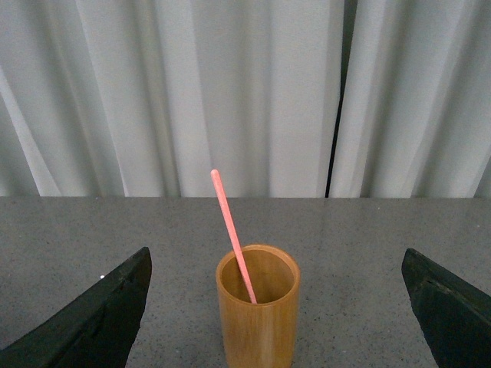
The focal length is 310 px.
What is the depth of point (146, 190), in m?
0.676
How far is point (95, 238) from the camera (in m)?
0.557
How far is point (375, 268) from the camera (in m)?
0.475
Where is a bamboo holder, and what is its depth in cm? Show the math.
Pixel: (258, 326)
Edge pixels: (219, 305), (297, 305)
Apparent span = 297 - 219 = 78 px
Physical span ≈ 7.3 cm
Depth = focal length × physical span / apparent span = 310 × 7.3 / 78 = 29.0 cm
